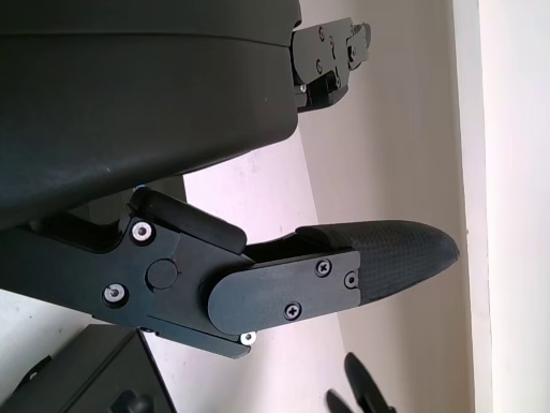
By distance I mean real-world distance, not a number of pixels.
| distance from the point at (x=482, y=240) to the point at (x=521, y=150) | 4.0 inches |
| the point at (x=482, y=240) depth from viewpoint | 17.2 inches |
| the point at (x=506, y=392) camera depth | 21.0 inches |
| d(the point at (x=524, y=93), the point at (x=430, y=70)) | 3.7 inches |
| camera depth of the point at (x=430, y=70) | 17.2 inches |
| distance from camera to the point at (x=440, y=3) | 16.1 inches |
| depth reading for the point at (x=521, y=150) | 17.5 inches |
